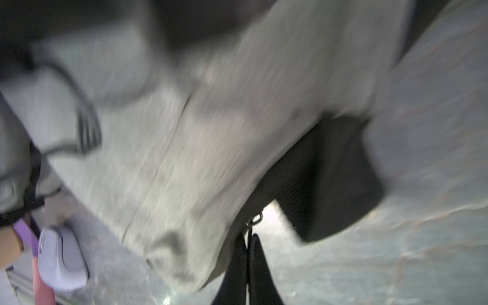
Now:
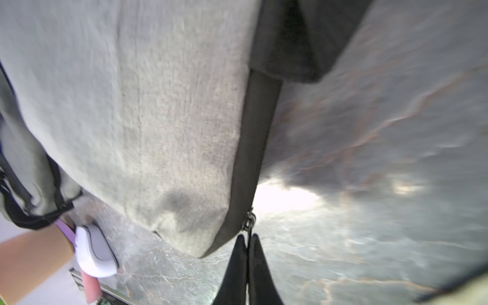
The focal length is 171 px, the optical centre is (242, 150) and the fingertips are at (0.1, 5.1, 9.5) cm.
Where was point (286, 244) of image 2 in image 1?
[322, 291]
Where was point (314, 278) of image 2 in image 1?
out of view
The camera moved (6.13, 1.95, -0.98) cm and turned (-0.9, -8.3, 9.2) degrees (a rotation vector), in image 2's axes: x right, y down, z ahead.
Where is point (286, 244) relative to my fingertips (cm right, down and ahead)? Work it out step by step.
Match in image 1: (322, 291)
Lens distortion: small
Without the rotation = (322, 291) rotated by (0.9, 8.3, -9.2) degrees = (377, 282)
Shift in x = 377 - 286 = 91 px
Pixels from centre = 377 - 242 = 135 px
Depth = (focal length * move right - pixels from centre * move ahead) / shift = (171 * 6.13 - 135 * (-0.98)) / 91 = (1048.23 - (-132.3)) / 91 = 1180.53 / 91 = 13.0 cm
Right of the camera ≈ 3.3 cm
Down from the camera ≈ 6.6 cm
From the fingertips = (right, down, depth) - fingertips = (3.3, 6.6, 13.0) - (0.1, 5.1, 9.5) = (3.2, 1.5, 3.5) cm
Would closing now pinch that exact spot? no
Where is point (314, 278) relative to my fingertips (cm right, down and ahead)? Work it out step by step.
Match in image 1: out of view, so can't triangulate
Estimated depth ≈ 12.9 cm
Right of the camera ≈ 5.4 cm
Down from the camera ≈ 9.0 cm
From the fingertips = (right, down, depth) - fingertips = (5.4, 9.0, 12.9) - (0.1, 5.1, 9.5) = (5.3, 3.9, 3.4) cm
Would closing now pinch that exact spot? no
